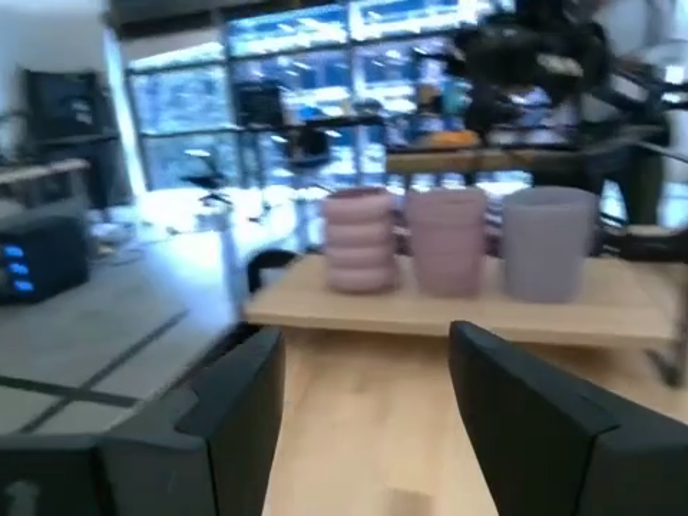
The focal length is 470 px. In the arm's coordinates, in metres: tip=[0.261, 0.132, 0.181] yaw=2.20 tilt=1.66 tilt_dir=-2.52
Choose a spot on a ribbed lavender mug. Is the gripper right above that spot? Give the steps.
Ribbed lavender mug: at (548, 212)
Where the gripper would land: below the picture
Error right in the picture ≈ 0.189 m
Error up in the picture ≈ 0.309 m
Picture right, in the arm's axes = (cos(yaw), sin(yaw)) = (cos(2.20), sin(2.20)) = (-0.589, 0.808)
Picture up, in the arm's axes = (-sin(yaw), cos(yaw)) = (-0.808, -0.589)
Move = error right * picture right + error up * picture up = 0.189 * (-0.589, 0.808) + 0.309 * (-0.808, -0.589) = (-0.361, -0.029) m
Goal = tip + move = (0.261, 0.132) + (-0.361, -0.029) = (-0.100, 0.103) m
Length of the move = sqrt((-0.361)^2 + (-0.029)^2) = 0.362 m
Lined up (within 0.02 m)? 0.362 >= 0.02, so no
